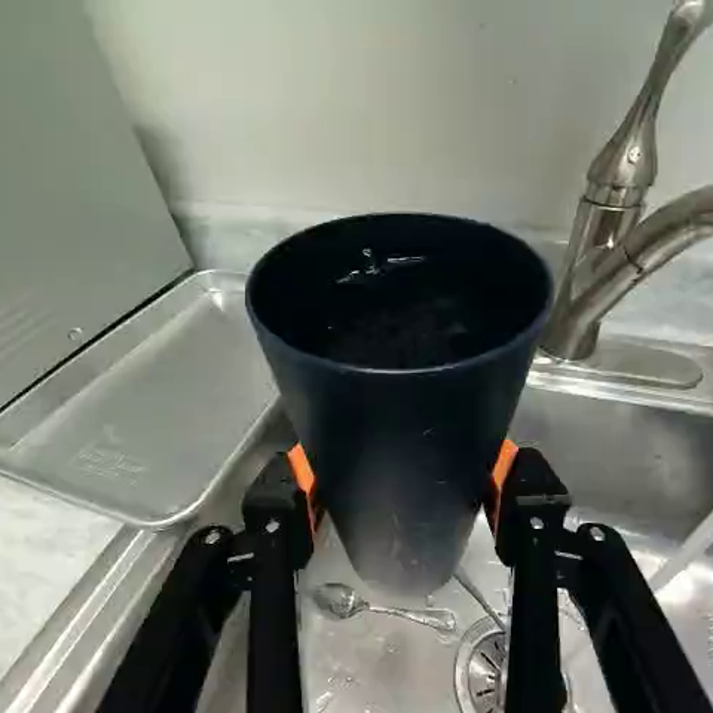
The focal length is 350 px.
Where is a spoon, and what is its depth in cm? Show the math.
Pixel: (339, 600)
Edge pixels: (312, 594), (455, 629)
Size in pixels = √((455 - 312)² + (629 - 594)²) = 147 px
True size ≈ 16.2 cm
Distance = focal length × true size / size in pixels = 350 × 16.2 / 147 = 38.6 cm
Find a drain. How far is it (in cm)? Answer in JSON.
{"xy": [482, 654], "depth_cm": 36.9}
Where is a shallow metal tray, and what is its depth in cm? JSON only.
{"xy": [138, 427], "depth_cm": 32.0}
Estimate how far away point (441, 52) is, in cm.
32.3
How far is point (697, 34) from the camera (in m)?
0.185
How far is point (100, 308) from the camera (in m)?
0.373
